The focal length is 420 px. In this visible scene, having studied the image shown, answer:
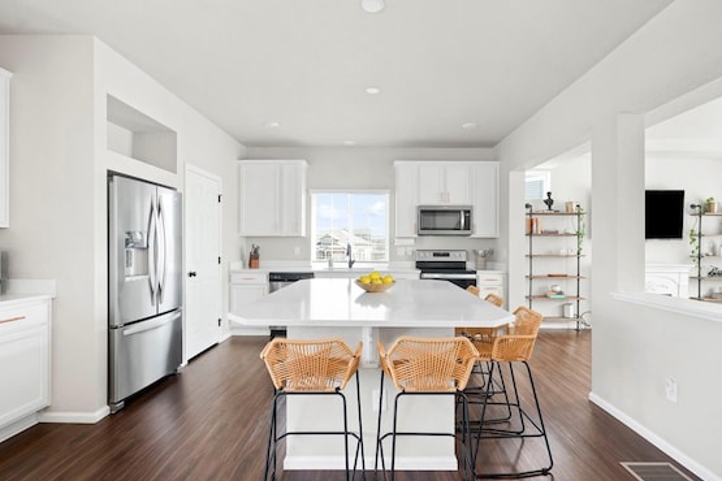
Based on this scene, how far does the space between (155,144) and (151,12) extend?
1790mm

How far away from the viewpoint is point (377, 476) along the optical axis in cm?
222

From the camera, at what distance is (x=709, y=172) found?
5.93m

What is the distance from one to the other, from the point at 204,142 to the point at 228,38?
7.01 ft

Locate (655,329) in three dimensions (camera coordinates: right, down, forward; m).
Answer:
(1.85, 0.56, 2.58)

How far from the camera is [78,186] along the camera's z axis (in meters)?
3.02

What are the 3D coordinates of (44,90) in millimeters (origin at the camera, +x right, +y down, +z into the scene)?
(-2210, -1051, 3044)

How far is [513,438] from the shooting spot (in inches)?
104

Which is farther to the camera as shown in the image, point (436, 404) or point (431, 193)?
point (431, 193)

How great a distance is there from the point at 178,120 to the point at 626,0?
12.6 ft

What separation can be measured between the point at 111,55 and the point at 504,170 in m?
4.61

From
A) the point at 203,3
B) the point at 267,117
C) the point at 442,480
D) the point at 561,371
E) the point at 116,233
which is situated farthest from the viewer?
the point at 267,117

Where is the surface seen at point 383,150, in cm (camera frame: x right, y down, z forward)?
(34, -136, 635)

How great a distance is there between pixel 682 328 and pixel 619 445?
0.82m

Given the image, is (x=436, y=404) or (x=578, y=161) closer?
(x=436, y=404)

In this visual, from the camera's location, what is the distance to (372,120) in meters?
4.94

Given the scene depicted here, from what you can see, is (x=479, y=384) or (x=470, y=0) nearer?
(x=470, y=0)

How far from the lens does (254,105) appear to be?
14.8 ft

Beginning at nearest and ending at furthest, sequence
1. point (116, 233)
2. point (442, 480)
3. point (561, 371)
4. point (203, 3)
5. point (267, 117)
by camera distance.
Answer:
point (442, 480), point (203, 3), point (116, 233), point (561, 371), point (267, 117)

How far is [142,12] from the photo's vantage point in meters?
2.70

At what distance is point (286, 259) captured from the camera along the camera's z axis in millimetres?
6322

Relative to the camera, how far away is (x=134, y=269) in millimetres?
3399

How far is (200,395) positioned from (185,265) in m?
1.43
